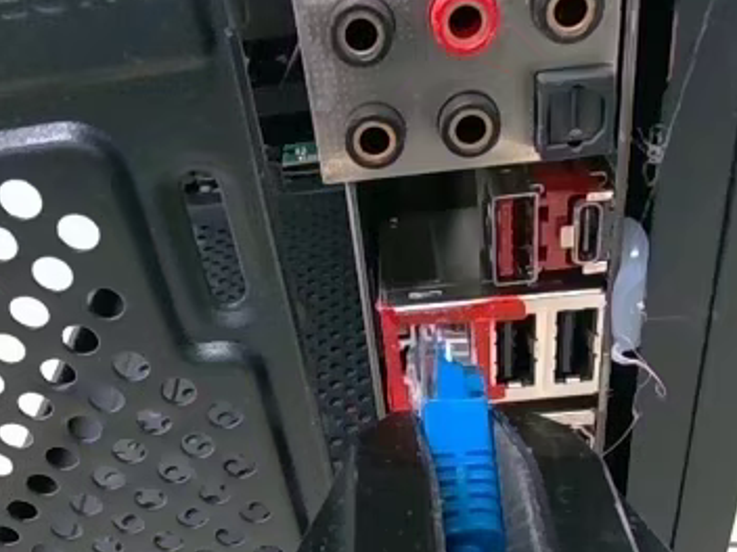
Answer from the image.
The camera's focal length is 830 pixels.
Estimate the real-world distance between the USB sockets at (541, 343) and the port at (396, 358).

21 mm

Can you tell how far the USB sockets at (541, 343) is from the camera?
(A) 121 mm
(B) 219 mm

A

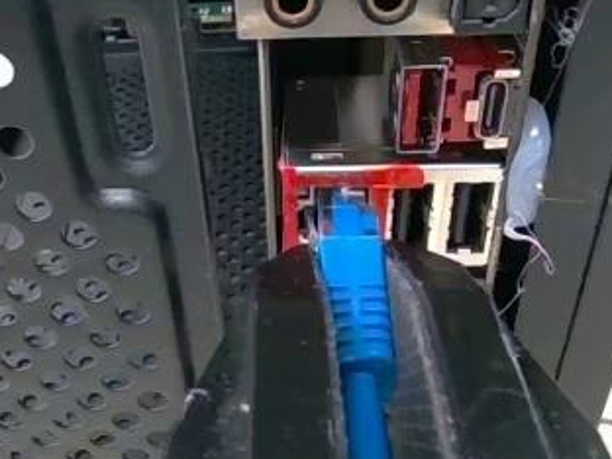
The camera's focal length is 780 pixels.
Estimate the real-world distance between the surface at (110, 226) and the port at (340, 183).
(A) 24 mm
(B) 34 mm

B

Can you tell how far the surface at (0, 446) is from the camera?
(A) 211 mm
(B) 143 mm
(C) 97 mm

B

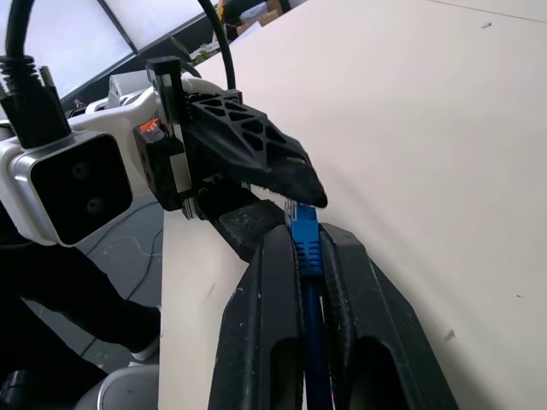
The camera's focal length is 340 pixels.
Estimate the real-world distance between the surface at (342, 150) and the surface at (191, 257).
(A) 102 mm
(B) 70 mm
(C) 149 mm

C

Can you tell how far the surface at (461, 390) is from the camera?
(A) 844 mm
(B) 252 mm
(C) 138 mm
(D) 461 mm

C

